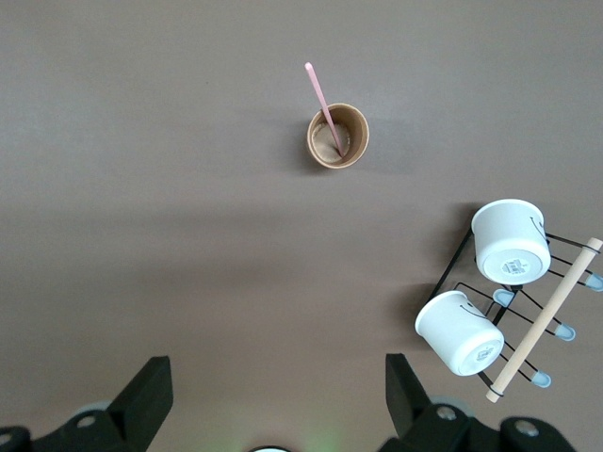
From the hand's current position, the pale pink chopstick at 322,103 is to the right.
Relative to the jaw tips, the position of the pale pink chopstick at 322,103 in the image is higher.
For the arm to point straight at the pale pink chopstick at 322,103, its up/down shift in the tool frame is 0.18 m up.
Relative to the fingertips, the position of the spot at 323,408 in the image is lower.
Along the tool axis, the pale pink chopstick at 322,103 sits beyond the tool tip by 0.30 m.
